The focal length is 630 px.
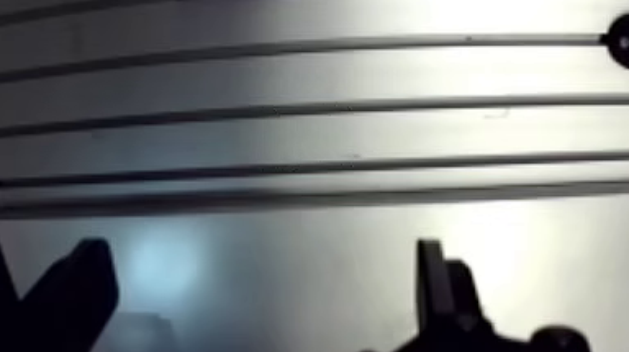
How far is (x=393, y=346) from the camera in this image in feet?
1.87

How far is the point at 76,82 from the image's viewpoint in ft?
1.63

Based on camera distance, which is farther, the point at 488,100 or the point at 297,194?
the point at 297,194

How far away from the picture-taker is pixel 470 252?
52.1cm

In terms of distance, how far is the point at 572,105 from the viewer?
18.56 inches

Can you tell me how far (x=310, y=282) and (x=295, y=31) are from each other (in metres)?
0.22

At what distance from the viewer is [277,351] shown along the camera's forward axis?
57.9 centimetres

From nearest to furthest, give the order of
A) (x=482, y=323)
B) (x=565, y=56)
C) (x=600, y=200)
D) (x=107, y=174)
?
1. (x=482, y=323)
2. (x=565, y=56)
3. (x=600, y=200)
4. (x=107, y=174)

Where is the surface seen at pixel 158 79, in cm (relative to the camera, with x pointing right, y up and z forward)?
(-12.6, 7.7, 49.0)

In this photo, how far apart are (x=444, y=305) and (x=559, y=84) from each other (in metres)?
0.39

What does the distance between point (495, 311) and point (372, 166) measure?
184 millimetres

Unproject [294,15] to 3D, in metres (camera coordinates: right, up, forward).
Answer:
(-0.016, 0.120, 0.462)

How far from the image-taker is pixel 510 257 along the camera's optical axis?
519 millimetres

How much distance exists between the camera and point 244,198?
52.5cm

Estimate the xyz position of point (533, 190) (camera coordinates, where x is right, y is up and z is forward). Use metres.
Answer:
(0.181, -0.012, 0.500)

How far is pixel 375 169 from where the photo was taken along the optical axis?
509mm

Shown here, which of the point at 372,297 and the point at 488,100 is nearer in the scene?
the point at 488,100

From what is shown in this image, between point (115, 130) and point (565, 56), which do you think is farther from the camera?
point (115, 130)

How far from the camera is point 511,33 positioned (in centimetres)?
45.8

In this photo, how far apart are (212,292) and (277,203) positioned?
0.11m

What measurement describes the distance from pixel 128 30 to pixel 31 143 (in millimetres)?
143

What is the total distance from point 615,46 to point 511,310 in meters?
0.26

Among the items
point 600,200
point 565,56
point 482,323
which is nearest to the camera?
point 482,323
